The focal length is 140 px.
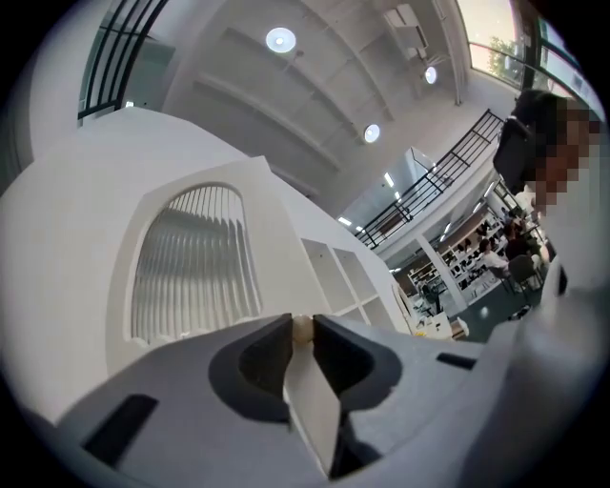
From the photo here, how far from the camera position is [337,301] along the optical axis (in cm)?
60.4

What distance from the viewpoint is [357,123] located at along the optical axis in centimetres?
370.9

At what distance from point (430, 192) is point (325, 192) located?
4.14m

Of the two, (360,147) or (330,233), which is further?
(360,147)

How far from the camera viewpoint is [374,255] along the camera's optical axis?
225.4 cm

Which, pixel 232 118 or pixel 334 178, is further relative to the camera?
pixel 334 178

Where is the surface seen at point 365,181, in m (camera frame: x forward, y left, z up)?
(5.350, -2.485, 2.542)

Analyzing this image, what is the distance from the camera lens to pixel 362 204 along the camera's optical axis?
595.4 cm

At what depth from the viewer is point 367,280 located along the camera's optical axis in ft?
2.63

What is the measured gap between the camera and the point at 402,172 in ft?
16.35

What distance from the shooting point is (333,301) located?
62.1 centimetres

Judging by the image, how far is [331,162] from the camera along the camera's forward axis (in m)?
4.99

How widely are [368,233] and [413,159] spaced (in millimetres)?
3719

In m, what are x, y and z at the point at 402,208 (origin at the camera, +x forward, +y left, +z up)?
(4.356, -3.400, 1.232)

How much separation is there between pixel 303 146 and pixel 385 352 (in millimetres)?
5301

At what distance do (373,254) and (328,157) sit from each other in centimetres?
413.8

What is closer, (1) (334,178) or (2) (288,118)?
(2) (288,118)
